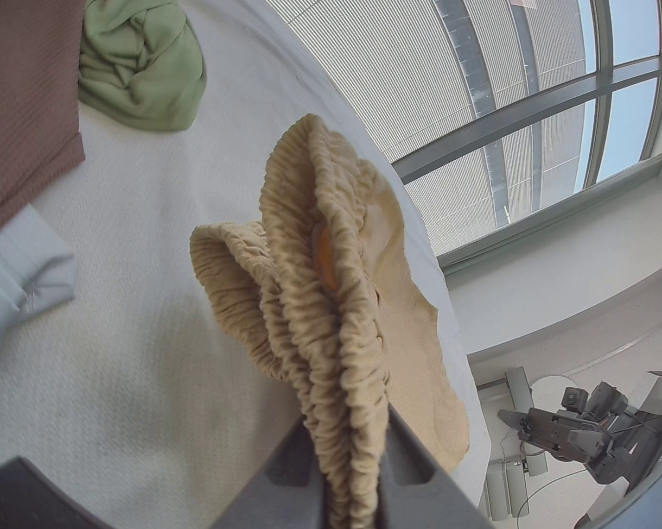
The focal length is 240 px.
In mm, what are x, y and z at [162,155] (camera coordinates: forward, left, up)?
(116, 98, 63)

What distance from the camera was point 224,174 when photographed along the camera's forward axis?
0.154 metres

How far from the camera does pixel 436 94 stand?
104.0cm

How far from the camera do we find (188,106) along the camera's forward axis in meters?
0.125

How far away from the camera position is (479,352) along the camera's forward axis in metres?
1.694

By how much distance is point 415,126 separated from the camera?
1204mm

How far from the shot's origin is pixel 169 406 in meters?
0.077

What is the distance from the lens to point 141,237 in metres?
0.094

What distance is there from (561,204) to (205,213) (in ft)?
7.774

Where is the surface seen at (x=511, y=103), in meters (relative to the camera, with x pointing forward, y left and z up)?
(1.038, -1.059, 0.976)

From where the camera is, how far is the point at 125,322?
0.077 m

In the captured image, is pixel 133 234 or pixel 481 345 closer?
pixel 133 234

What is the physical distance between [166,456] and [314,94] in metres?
0.574

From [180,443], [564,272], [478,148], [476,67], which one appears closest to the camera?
[180,443]

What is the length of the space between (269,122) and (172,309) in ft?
0.715

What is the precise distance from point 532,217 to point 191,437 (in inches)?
89.99

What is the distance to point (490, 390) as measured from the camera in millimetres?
1894

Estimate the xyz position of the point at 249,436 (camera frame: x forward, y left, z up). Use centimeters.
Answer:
(9.8, 4.0, -8.3)

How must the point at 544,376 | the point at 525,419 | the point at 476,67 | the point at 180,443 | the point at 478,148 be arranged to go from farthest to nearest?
the point at 544,376
the point at 478,148
the point at 476,67
the point at 525,419
the point at 180,443

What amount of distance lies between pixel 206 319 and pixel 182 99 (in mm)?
131

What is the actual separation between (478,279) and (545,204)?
94.2 centimetres

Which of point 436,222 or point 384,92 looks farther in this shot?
point 436,222

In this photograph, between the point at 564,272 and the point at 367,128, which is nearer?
the point at 367,128
